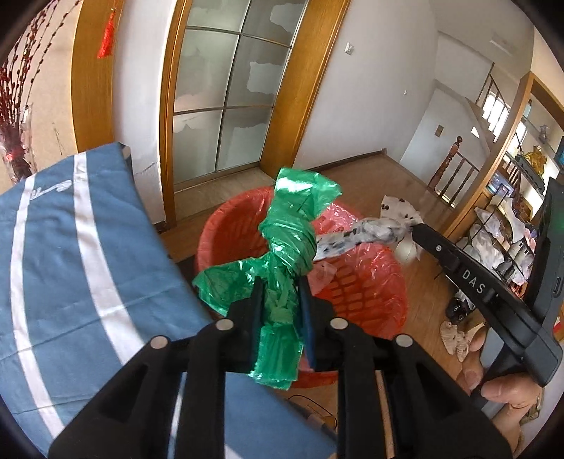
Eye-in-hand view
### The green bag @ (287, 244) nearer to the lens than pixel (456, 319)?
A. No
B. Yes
B. Yes

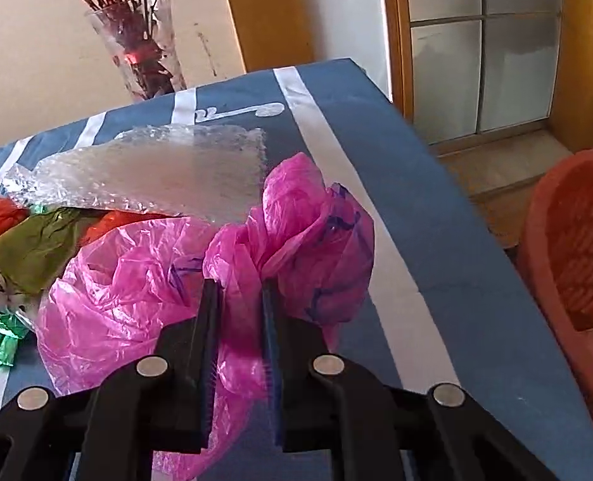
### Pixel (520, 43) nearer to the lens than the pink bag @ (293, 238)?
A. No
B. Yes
A. No

